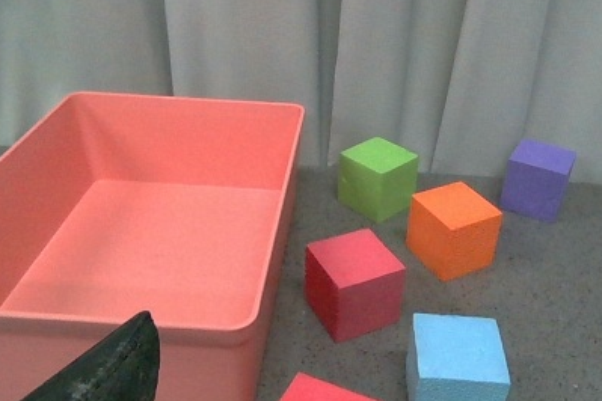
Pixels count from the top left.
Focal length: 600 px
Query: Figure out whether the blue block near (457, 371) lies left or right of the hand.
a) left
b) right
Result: b)
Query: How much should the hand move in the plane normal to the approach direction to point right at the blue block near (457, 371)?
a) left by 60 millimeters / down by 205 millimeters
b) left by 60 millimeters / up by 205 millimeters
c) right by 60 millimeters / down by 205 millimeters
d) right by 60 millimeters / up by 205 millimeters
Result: c)
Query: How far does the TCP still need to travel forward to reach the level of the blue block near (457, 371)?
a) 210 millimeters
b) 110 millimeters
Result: a)
